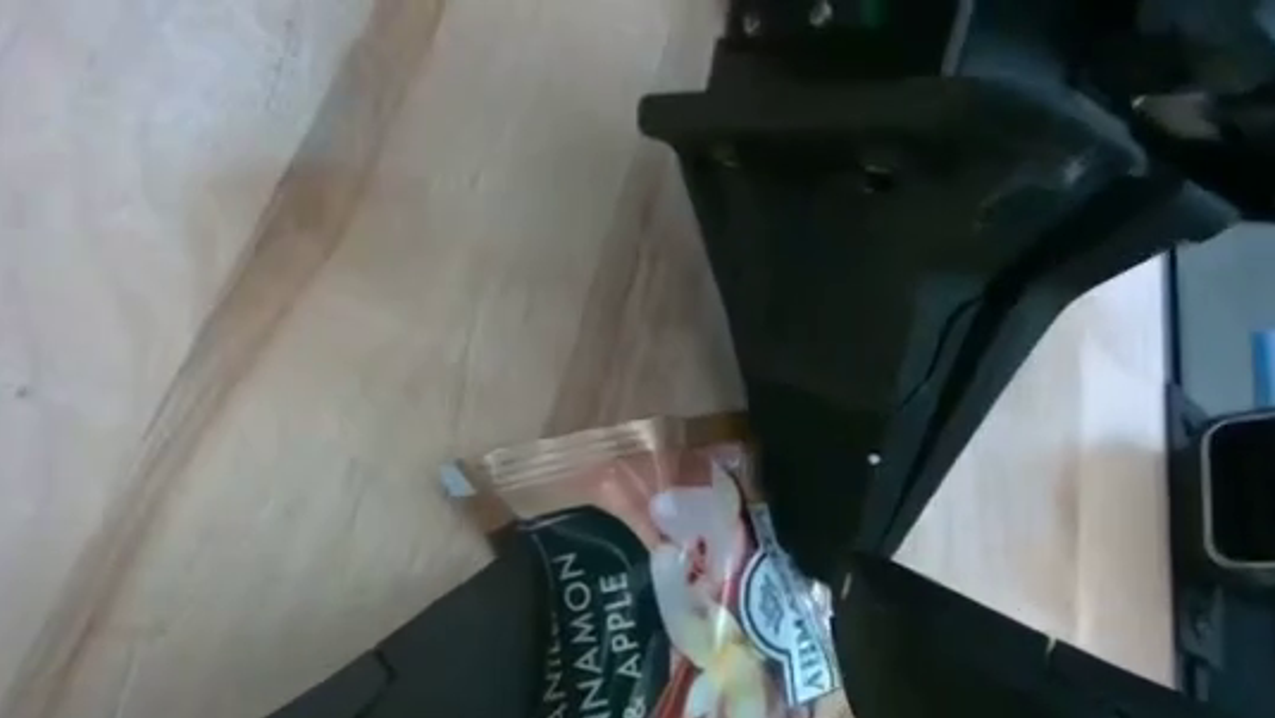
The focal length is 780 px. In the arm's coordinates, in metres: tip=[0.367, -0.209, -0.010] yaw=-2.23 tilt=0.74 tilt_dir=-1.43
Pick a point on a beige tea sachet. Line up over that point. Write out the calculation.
Beige tea sachet: at (656, 657)
Where the gripper would land: (676, 572)
Gap right in the picture ≈ -0.008 m
Gap up in the picture ≈ -0.010 m
Picture right, in the arm's axes = (cos(yaw), sin(yaw)) = (cos(-2.23), sin(-2.23)) = (-0.612, -0.790)
Picture up, in the arm's axes = (-sin(yaw), cos(yaw)) = (0.790, -0.612)
Move = gap right × picture right + gap up × picture up = -0.008 × (-0.612, -0.790) + (-0.010) × (0.790, -0.612) = (-0.003, 0.012) m
Goal = tip + move = (0.367, -0.209) + (-0.003, 0.012) = (0.364, -0.197) m
Length of the move = √((-0.003)² + 0.012²) = 0.012 m
Lined up to begin with (within 0.02 m)? 0.012 < 0.02, so yes
